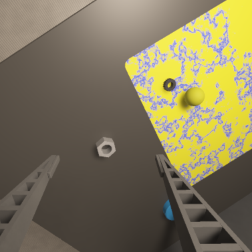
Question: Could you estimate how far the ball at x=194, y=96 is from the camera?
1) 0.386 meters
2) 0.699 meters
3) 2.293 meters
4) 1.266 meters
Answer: 1

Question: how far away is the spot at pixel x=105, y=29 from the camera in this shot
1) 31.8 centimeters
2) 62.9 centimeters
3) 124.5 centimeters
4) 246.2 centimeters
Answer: 1

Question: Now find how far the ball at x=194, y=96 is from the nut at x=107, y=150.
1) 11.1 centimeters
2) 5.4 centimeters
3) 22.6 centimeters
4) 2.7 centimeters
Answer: 3

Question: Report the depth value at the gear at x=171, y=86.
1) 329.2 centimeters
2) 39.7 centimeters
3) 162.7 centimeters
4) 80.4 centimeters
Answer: 2

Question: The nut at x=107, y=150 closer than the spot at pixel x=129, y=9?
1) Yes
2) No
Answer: 2

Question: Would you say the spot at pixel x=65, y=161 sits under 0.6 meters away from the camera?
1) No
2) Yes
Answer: 2

